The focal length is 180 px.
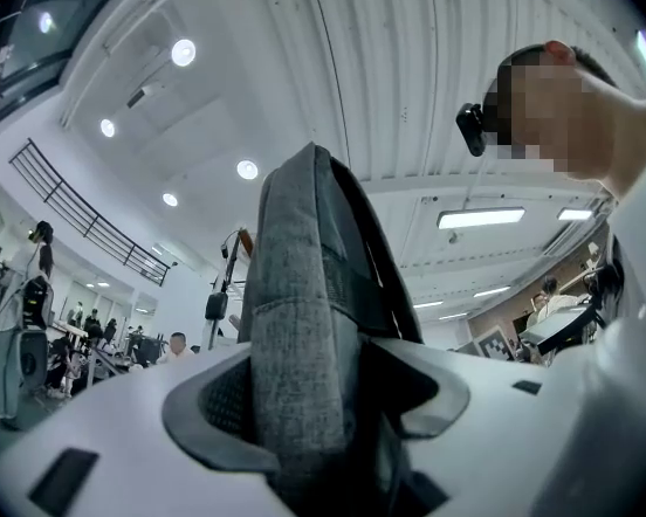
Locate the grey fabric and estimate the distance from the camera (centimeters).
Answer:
(295, 346), 7.5 centimeters

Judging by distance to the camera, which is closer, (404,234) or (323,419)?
(323,419)

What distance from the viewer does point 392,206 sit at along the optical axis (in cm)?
192.3

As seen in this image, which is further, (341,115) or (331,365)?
(341,115)

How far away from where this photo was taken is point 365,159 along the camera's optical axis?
4.952 ft

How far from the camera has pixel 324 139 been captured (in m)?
1.352

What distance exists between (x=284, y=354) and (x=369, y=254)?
3.29 inches

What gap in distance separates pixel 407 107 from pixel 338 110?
0.557 metres

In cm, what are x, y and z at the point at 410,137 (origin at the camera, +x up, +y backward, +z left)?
(106.9, -129.1, -77.0)

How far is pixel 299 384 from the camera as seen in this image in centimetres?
6.9

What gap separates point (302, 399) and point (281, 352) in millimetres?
23

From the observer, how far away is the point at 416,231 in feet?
7.330

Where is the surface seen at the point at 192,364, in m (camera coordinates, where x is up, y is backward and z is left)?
(-0.049, -0.063, 0.060)

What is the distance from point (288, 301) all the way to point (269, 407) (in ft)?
0.172

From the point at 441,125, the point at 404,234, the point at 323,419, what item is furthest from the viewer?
the point at 404,234

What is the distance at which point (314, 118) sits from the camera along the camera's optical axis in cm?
120.1

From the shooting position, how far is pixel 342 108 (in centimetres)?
113.1

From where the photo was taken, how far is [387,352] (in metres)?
0.081
